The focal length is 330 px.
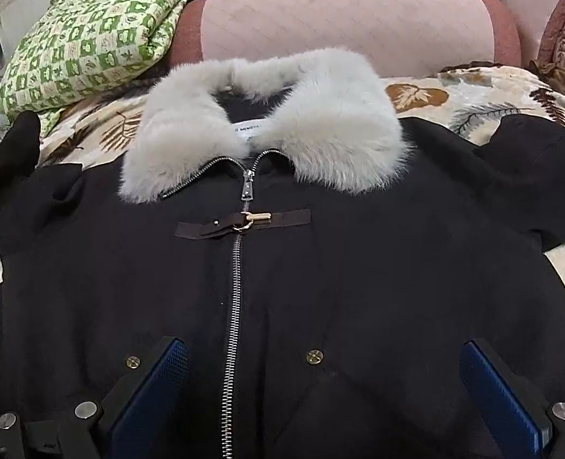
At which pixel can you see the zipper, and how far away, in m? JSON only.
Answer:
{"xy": [236, 302], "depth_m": 0.246}

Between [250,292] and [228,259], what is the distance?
4.3 centimetres

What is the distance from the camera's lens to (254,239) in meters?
0.29

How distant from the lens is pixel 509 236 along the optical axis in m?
0.22

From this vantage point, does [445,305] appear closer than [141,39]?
Yes

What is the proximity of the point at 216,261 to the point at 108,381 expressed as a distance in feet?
0.44

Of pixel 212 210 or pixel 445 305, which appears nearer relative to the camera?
pixel 445 305

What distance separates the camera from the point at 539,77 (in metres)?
0.53

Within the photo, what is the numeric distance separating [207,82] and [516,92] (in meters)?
0.56

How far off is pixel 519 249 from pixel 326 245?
0.15 metres

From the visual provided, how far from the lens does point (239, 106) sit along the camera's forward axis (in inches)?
16.93

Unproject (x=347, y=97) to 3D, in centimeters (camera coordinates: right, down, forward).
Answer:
(7.0, -15.0, 34.6)

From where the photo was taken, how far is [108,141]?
0.52 meters

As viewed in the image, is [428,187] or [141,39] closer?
[428,187]

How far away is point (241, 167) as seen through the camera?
35.2cm

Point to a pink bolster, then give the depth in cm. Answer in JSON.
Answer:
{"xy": [351, 23], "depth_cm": 55.2}

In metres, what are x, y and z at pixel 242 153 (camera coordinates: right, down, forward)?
(-0.045, -0.083, 0.356)

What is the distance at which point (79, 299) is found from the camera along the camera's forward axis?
235 mm

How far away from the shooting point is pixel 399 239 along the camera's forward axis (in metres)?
0.25
